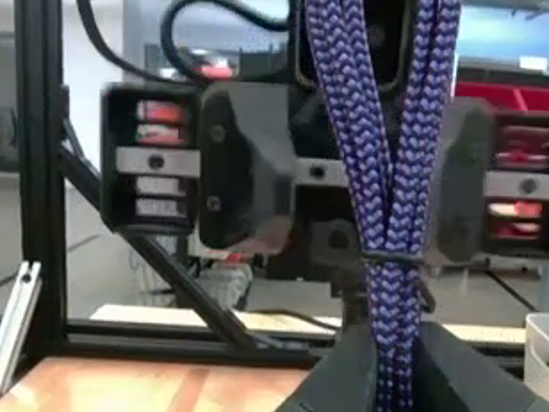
Prompt: Depth estimate for pixel [31, 131], please.
(a) 176.0 centimeters (b) 61.4 centimeters (c) 123.9 centimeters (d) 87.3 centimeters
Response: b

Prompt: Is pixel [147, 318] more distant from the camera than 57 centimeters?
(a) Yes (b) No
Response: a

Prompt: Need depth of pixel [400, 36] from the camera.
(a) 11.8 centimeters (b) 22.3 centimeters
Response: b

Prompt: Please report the distance between the lens and pixel [337, 354].
(a) 8.9 centimeters (b) 1.7 centimeters (c) 2.9 centimeters (d) 5.1 centimeters
Response: a

Prompt: Camera distance of pixel [432, 65]?
(a) 4.8 centimeters (b) 9.2 centimeters (c) 2.5 centimeters (d) 1.3 centimeters
Response: b

